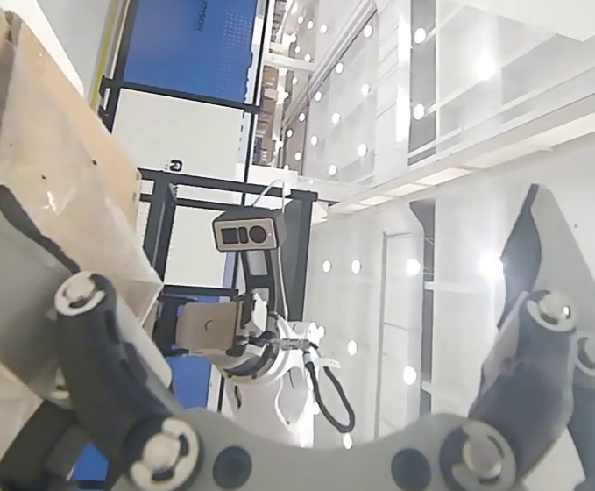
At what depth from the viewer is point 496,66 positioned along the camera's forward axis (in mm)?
5133

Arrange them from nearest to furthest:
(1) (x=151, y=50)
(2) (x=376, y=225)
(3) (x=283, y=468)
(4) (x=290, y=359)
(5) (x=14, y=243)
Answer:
(3) (x=283, y=468) → (5) (x=14, y=243) → (4) (x=290, y=359) → (1) (x=151, y=50) → (2) (x=376, y=225)

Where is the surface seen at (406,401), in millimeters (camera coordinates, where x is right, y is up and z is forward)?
(1519, -2151, 6145)

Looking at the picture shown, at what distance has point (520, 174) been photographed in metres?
5.617

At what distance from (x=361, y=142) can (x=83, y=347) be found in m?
6.719

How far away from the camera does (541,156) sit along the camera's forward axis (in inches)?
220.43

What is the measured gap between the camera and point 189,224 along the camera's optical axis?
3.161 meters

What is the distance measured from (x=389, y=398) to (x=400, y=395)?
0.555 feet

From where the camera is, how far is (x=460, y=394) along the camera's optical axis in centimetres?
548.8

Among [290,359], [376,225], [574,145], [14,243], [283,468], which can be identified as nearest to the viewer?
[283,468]

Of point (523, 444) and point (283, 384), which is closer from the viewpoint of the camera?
point (523, 444)

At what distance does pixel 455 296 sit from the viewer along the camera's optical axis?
5765 millimetres

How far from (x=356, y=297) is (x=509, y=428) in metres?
6.720

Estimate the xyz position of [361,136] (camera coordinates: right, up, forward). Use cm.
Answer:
(101.7, 172.7, 650.5)

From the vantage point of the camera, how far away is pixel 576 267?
8.9cm

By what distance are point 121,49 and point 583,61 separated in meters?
5.157

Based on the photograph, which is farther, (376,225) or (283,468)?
(376,225)

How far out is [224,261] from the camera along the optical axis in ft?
10.569

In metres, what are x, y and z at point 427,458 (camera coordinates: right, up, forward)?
(0.019, -0.031, 0.066)

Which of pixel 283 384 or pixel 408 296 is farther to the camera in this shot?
pixel 408 296

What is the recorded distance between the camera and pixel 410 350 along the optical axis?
621.8cm

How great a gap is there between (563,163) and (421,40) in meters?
2.674

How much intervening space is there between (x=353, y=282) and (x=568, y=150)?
3.691 m
